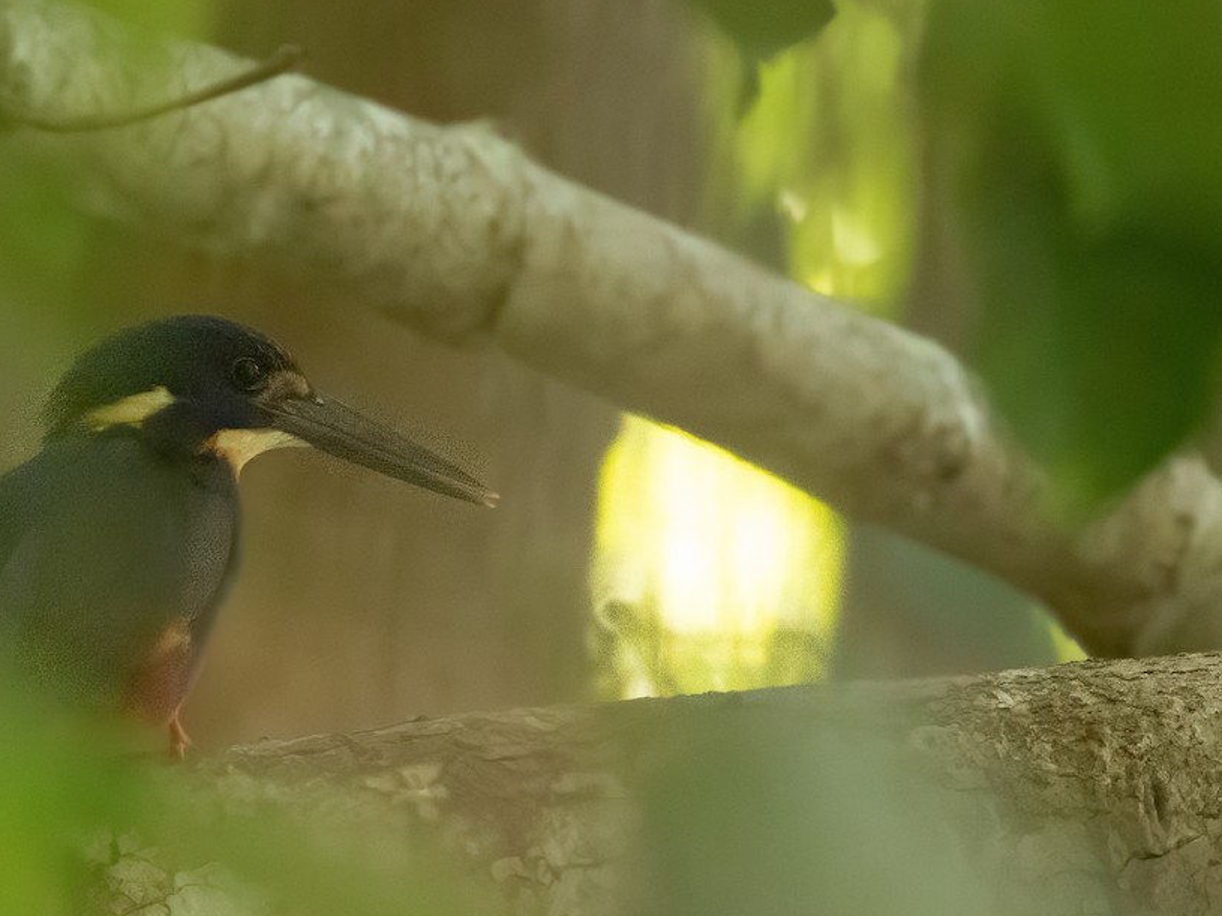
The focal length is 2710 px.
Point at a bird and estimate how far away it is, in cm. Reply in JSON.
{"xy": [150, 510], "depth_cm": 52.6}
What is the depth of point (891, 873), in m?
0.34
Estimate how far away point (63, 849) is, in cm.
32.2
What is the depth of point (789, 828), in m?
0.35
